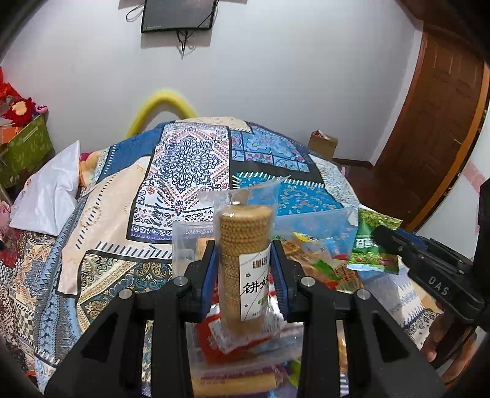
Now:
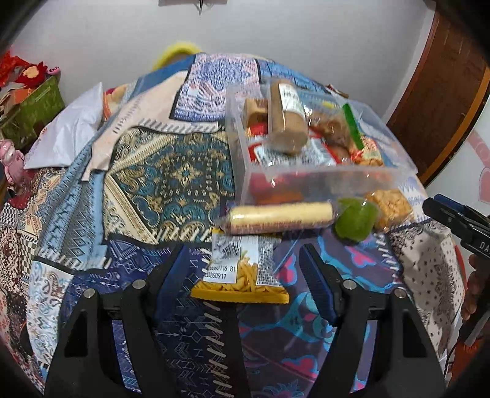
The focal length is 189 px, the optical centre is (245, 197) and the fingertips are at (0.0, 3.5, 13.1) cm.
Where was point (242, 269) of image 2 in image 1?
out of view
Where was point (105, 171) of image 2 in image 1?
[75, 296]
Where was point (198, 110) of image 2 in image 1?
[157, 225]
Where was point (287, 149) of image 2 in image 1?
[240, 338]
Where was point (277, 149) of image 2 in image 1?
[231, 336]
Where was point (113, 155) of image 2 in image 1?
[79, 281]
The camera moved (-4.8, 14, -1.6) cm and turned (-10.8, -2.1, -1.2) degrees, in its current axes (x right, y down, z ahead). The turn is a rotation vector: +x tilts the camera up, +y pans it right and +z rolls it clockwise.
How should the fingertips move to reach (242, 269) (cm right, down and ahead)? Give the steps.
In image 1: out of view, so can't triangulate
Depth ≈ 11.7 cm
Right of the camera ≈ -0.2 cm
Down from the camera ≈ 4.7 cm
From the fingertips = (right, down, depth) - fingertips = (-0.2, 4.7, 11.7) - (0.0, 3.5, 13.1) = (-0.2, 1.2, -1.4) cm
Would the fingertips close on that exact spot? yes
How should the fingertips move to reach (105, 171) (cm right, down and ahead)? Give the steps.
In image 1: (75, 296)
Lens distortion: too large to triangulate
Depth ≈ 20.0 cm
Right of the camera ≈ -18.8 cm
Down from the camera ≈ -3.5 cm
From the fingertips = (right, down, depth) - fingertips = (-18.8, -3.5, 20.0) - (0.0, 3.5, 13.1) = (-18.8, -7.0, 6.9) cm
Would the fingertips close on that exact spot? no
